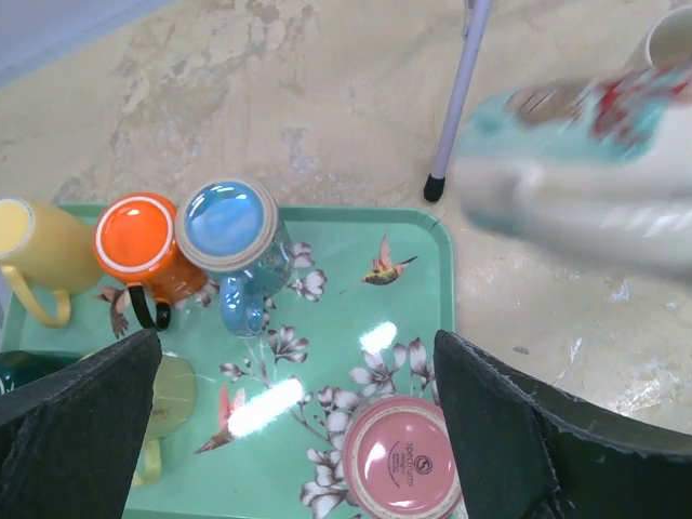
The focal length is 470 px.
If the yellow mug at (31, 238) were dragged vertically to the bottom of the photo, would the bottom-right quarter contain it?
No

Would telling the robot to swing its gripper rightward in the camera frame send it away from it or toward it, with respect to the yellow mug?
Away from it

